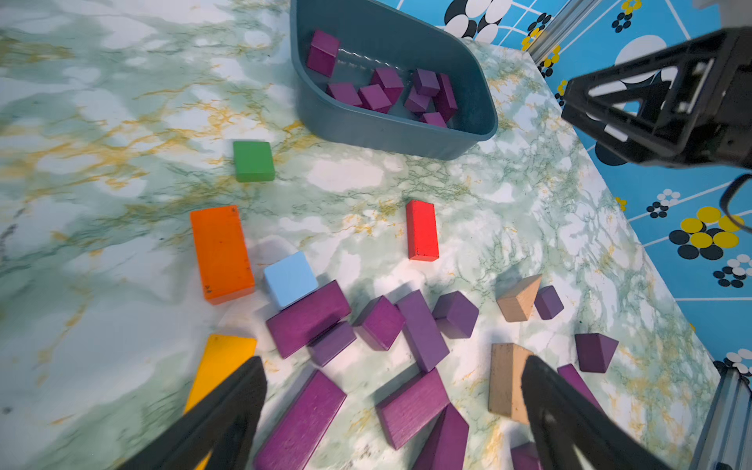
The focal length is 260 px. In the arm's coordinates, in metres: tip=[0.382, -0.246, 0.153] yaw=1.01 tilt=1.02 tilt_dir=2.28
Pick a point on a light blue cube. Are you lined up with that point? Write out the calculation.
Light blue cube: pixel (291, 279)
Where the gripper would land if lowered vertically: (317, 367)
Gap right in the image: about -0.030 m
Gap up in the image: about 0.055 m
Image right, in the arm's axes = (cos(yaw), sin(yaw)) = (cos(1.01), sin(1.01)) = (0.532, 0.847)
Image up, in the arm's axes = (-sin(yaw), cos(yaw)) = (-0.847, 0.532)
Move = gap right * image right + gap up * image up = -0.030 * (0.532, 0.847) + 0.055 * (-0.847, 0.532) = (-0.063, 0.004) m
Goal = tip + move = (0.382, -0.246) + (-0.063, 0.004) = (0.319, -0.242) m
Distance to move = sqrt((-0.063)^2 + 0.004^2) = 0.063 m
Lined up (within 0.02 m)? 0.063 >= 0.02, so no
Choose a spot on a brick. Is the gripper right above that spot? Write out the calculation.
Brick: pixel (416, 404)
Where the gripper would land if lowered vertically: (317, 367)
Gap right in the image: about 0.085 m
Gap up in the image: about -0.025 m
Image right, in the arm's axes = (cos(yaw), sin(yaw)) = (cos(1.01), sin(1.01)) = (0.532, 0.847)
Image up, in the arm's axes = (-sin(yaw), cos(yaw)) = (-0.847, 0.532)
Move = gap right * image right + gap up * image up = 0.085 * (0.532, 0.847) + (-0.025) * (-0.847, 0.532) = (0.066, 0.059) m
Goal = tip + move = (0.382, -0.246) + (0.066, 0.059) = (0.448, -0.187) m
Distance to move = sqrt(0.066^2 + 0.059^2) = 0.089 m
Lined up (within 0.02 m)? 0.089 >= 0.02, so no
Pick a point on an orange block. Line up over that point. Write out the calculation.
Orange block: pixel (228, 282)
Where the gripper would land if lowered vertically: (317, 367)
Gap right in the image: about -0.069 m
Gap up in the image: about 0.048 m
Image right, in the arm's axes = (cos(yaw), sin(yaw)) = (cos(1.01), sin(1.01)) = (0.532, 0.847)
Image up, in the arm's axes = (-sin(yaw), cos(yaw)) = (-0.847, 0.532)
Move = gap right * image right + gap up * image up = -0.069 * (0.532, 0.847) + 0.048 * (-0.847, 0.532) = (-0.077, -0.033) m
Goal = tip + move = (0.382, -0.246) + (-0.077, -0.033) = (0.305, -0.279) m
Distance to move = sqrt((-0.077)^2 + (-0.033)^2) = 0.084 m
Already lined up (within 0.02 m)? 0.084 >= 0.02, so no
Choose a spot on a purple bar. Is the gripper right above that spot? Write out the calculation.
Purple bar: pixel (286, 452)
Where the gripper would land if lowered vertically: (317, 367)
Gap right in the image: about -0.014 m
Gap up in the image: about -0.045 m
Image right, in the arm's axes = (cos(yaw), sin(yaw)) = (cos(1.01), sin(1.01)) = (0.532, 0.847)
Image up, in the arm's axes = (-sin(yaw), cos(yaw)) = (-0.847, 0.532)
Move = gap right * image right + gap up * image up = -0.014 * (0.532, 0.847) + (-0.045) * (-0.847, 0.532) = (0.031, -0.036) m
Goal = tip + move = (0.382, -0.246) + (0.031, -0.036) = (0.413, -0.282) m
Distance to move = sqrt(0.031^2 + (-0.036)^2) = 0.048 m
Lined up (within 0.02 m)? 0.048 >= 0.02, so no
